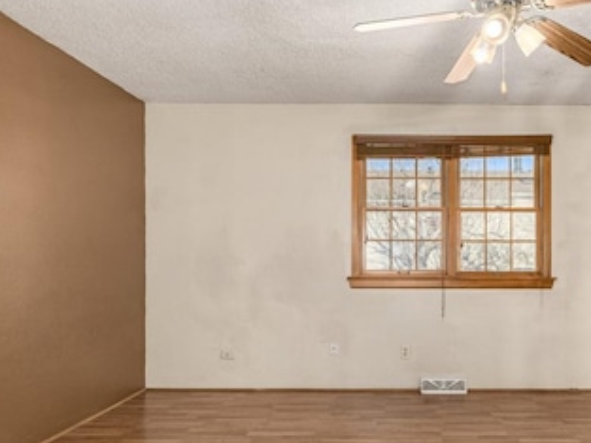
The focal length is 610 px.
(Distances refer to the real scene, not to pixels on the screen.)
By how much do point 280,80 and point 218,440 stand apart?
2759mm

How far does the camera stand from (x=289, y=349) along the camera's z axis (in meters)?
5.66

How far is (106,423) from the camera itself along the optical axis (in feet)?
15.6

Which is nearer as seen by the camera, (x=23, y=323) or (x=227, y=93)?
(x=23, y=323)

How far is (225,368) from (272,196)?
1.64m

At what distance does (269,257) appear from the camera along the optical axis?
18.9 ft

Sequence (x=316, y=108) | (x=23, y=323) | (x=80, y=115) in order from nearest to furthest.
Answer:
(x=23, y=323) → (x=80, y=115) → (x=316, y=108)

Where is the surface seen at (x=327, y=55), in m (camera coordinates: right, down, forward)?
(0.24, -1.15, 4.36)

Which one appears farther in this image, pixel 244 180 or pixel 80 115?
pixel 244 180

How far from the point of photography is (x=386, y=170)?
5.65 metres

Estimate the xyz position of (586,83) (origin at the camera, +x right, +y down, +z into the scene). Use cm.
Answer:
(232, -111, 466)

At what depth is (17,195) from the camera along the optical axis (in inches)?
161

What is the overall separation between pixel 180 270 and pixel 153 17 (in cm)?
261

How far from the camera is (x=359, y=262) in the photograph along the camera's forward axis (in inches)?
220

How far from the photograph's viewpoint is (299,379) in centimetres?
562

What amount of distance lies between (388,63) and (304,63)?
23.7 inches

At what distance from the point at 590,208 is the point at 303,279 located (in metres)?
2.72

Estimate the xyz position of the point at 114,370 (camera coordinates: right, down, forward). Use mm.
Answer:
(-1458, 1244, 5311)

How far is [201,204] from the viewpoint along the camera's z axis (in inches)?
232

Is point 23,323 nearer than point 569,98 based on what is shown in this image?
Yes

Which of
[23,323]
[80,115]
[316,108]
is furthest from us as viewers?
[316,108]

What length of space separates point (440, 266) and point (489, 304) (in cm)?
57

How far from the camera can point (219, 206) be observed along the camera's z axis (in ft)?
19.2
